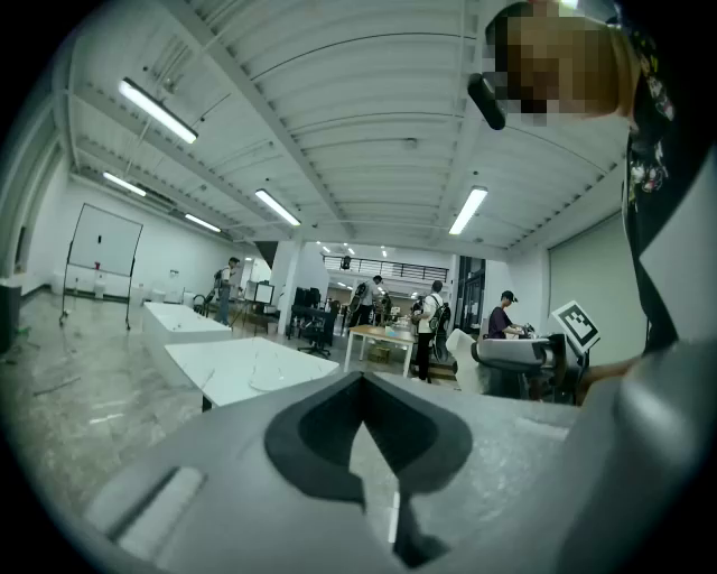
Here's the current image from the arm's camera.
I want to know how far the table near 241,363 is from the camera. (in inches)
approx. 26.9 in

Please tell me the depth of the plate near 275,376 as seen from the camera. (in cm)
approx. 67.4 cm

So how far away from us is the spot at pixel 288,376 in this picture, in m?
approx. 0.709 m

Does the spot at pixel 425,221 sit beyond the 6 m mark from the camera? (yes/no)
no

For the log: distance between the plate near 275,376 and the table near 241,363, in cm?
approx. 19.3 cm

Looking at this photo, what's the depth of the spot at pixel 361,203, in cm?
approx. 285.6 cm

